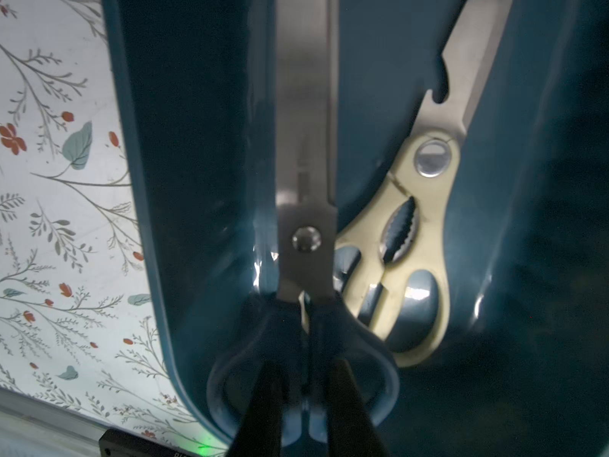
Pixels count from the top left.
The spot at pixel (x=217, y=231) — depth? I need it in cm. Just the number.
12.6

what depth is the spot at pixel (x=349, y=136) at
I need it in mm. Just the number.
127

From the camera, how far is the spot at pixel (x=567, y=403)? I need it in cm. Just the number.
9.9

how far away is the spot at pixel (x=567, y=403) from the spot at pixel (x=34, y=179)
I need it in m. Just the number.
0.305

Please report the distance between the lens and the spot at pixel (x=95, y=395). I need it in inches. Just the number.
9.3

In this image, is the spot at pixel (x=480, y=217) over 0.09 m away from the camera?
yes

